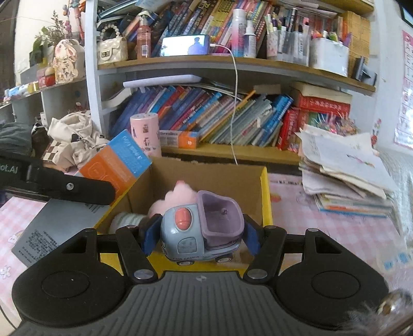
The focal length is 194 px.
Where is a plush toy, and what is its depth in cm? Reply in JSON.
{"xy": [178, 199], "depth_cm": 32.1}
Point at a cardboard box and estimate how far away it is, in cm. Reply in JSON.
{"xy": [265, 196], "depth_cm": 27.4}
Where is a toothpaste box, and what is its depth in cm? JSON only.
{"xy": [113, 165], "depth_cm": 14.6}
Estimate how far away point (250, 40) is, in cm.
41.2
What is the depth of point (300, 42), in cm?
36.6
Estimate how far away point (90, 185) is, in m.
0.121
